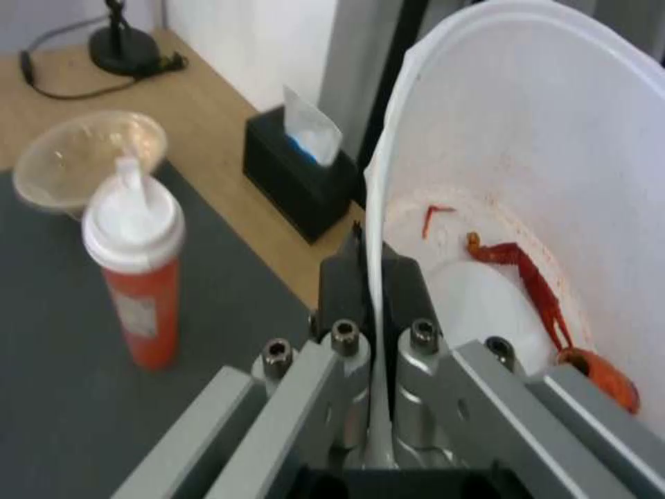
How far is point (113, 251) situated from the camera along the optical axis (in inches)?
12.21

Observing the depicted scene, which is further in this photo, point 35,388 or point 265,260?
point 265,260

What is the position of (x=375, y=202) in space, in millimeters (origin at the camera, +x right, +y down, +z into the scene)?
(15, -12, 117)

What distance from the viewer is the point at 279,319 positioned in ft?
1.768

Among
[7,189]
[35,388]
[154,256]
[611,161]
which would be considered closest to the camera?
[611,161]

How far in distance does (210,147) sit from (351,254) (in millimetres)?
663

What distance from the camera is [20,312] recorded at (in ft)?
1.416

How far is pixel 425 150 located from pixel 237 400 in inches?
6.18

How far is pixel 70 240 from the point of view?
0.502m

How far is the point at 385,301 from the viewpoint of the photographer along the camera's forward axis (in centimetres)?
10.5

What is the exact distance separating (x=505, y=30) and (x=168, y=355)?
1.494 ft

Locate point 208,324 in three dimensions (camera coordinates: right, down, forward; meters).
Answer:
(-0.186, 0.084, 0.500)

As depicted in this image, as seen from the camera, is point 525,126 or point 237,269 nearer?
point 525,126

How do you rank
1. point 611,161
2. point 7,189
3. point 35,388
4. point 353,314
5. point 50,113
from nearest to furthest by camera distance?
point 353,314
point 611,161
point 35,388
point 7,189
point 50,113

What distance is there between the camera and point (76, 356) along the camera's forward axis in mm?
424

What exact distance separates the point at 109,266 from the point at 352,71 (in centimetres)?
60.8

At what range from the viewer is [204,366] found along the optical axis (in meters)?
0.466

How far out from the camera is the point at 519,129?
0.203 metres

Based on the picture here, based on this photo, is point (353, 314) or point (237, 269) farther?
point (237, 269)

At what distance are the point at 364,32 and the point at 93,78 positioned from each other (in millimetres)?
584

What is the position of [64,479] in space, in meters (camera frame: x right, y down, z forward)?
(-0.291, 0.186, 0.360)

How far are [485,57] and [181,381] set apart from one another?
1.455ft

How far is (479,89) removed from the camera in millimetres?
185
